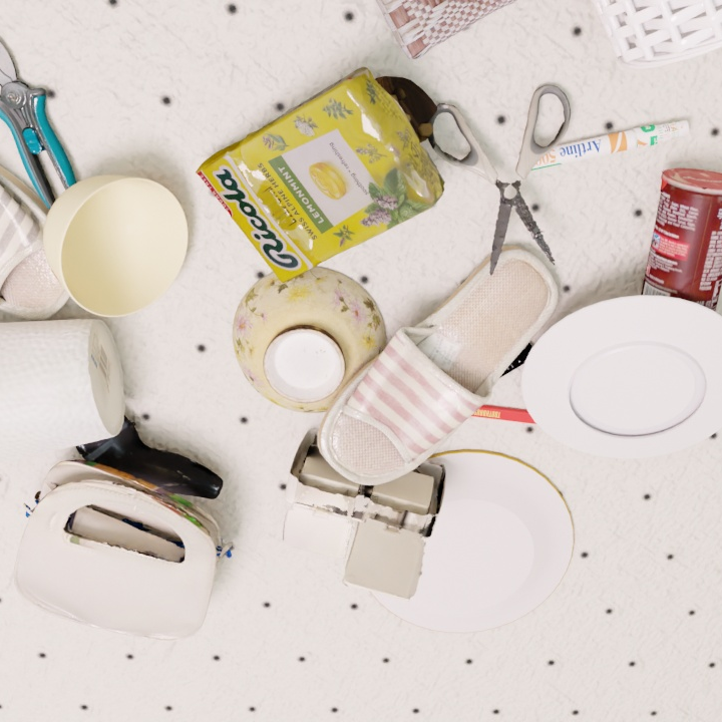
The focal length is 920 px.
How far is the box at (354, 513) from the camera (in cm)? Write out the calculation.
Opposite edges: (291, 468), (440, 510)
Physical size: about 14.1 cm
Apparent size = sqrt((440 - 291)^2 + (510 - 468)^2) = 155 px
Depth = focal length * physical size / apparent size = 920 * 14.1 / 155 = 83.7 cm
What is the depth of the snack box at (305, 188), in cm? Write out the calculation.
Opposite edges: (239, 227), (415, 124)
Physical size: about 16.4 cm
Apparent size = sqrt((415 - 239)^2 + (227 - 124)^2) = 204 px
Depth = focal length * physical size / apparent size = 920 * 16.4 / 204 = 74.0 cm
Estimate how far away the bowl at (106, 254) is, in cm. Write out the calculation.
Opposite edges: (43, 246), (189, 246)
Physical size: about 12.1 cm
Apparent size = 189 - 43 = 146 px
Depth = focal length * physical size / apparent size = 920 * 12.1 / 146 = 76.2 cm
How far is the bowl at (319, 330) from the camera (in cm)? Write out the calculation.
Opposite edges: (232, 338), (386, 338)
Physical size: about 13.9 cm
Apparent size = 386 - 232 = 154 px
Depth = focal length * physical size / apparent size = 920 * 13.9 / 154 = 83.0 cm
